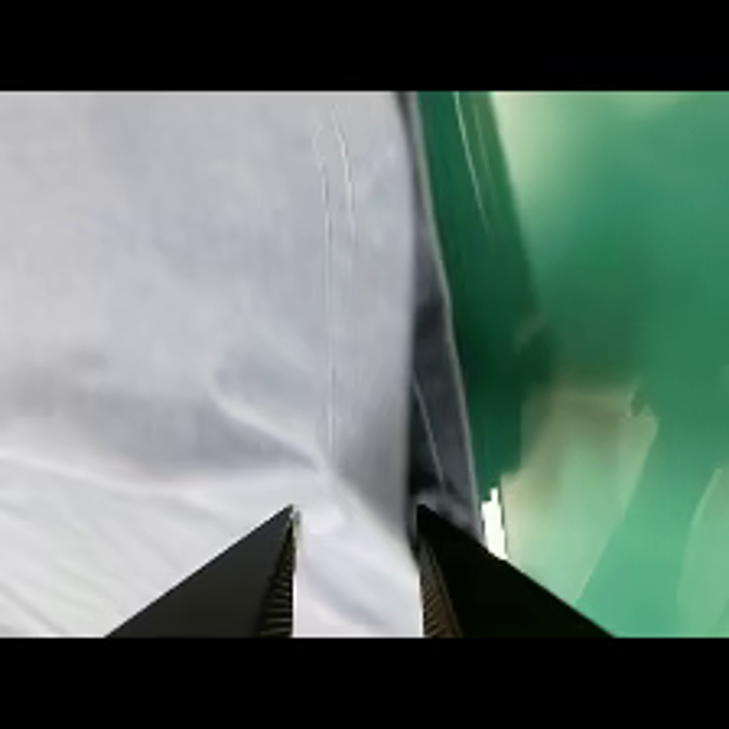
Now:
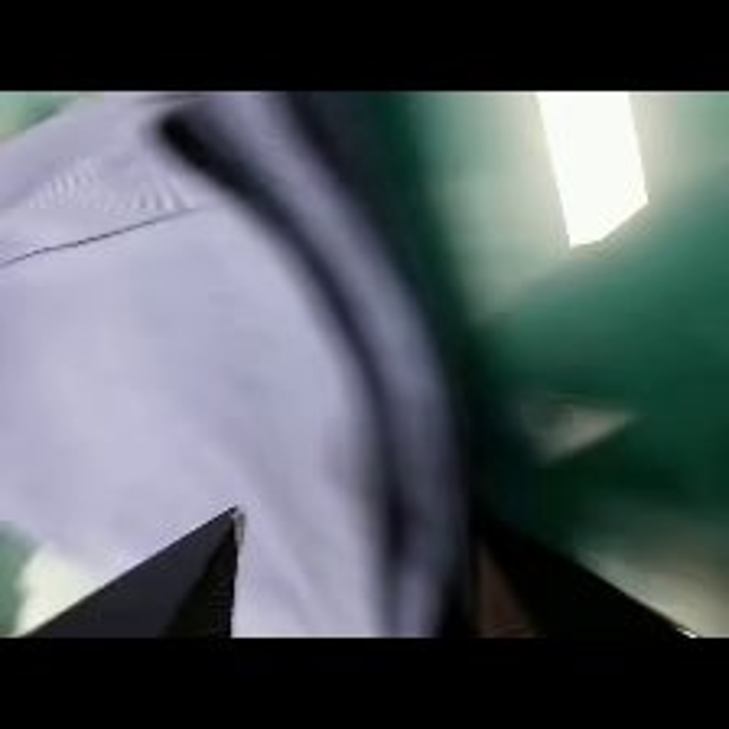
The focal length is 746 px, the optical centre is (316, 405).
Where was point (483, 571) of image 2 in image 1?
on the gripper
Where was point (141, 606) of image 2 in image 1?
on the gripper
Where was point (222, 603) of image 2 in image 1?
on the gripper
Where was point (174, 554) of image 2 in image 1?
on the gripper
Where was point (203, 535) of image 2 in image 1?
on the gripper
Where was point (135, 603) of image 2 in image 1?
on the gripper
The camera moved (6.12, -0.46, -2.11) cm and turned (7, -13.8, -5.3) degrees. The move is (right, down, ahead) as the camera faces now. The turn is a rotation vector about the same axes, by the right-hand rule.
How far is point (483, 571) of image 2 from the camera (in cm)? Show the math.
Match in image 1: it moves with the camera, so can't triangulate
Depth: about 17.9 cm
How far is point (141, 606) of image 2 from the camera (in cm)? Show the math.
Match in image 1: it moves with the camera, so can't triangulate
Depth: about 13.9 cm
